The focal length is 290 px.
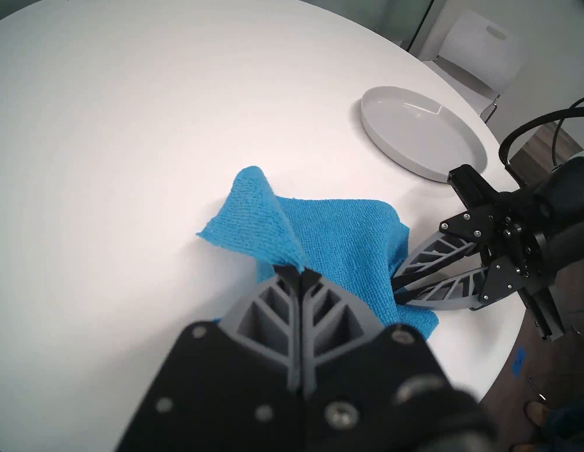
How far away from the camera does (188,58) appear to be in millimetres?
347

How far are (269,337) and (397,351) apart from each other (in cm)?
3.9

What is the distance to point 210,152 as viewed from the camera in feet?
0.86

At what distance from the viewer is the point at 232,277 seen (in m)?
0.20

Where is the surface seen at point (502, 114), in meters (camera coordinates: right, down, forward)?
(1.277, -0.659, 1.505)

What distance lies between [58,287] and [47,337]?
33mm

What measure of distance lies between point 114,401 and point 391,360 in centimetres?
15.5

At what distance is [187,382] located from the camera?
63 millimetres

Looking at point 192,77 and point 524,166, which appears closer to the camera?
point 192,77

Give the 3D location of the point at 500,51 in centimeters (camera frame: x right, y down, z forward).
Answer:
(114.8, -94.4, 128.6)

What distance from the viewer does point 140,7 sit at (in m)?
0.42

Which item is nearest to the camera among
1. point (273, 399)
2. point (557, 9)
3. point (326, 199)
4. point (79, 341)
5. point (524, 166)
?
point (273, 399)

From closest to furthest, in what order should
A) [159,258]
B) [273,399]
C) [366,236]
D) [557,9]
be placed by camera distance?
[273,399] < [159,258] < [366,236] < [557,9]

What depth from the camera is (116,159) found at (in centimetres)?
23.1

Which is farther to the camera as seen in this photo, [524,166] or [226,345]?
[524,166]

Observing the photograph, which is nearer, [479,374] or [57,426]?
[57,426]

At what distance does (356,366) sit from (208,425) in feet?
0.11

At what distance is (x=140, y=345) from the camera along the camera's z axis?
0.16 m

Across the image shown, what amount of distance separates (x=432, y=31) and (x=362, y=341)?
2131mm

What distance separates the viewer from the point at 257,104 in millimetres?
324

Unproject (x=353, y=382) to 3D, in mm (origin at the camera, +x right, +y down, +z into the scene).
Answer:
(13, 35, 61)

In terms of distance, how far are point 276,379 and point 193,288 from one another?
0.456ft

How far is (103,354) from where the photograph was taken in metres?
0.15
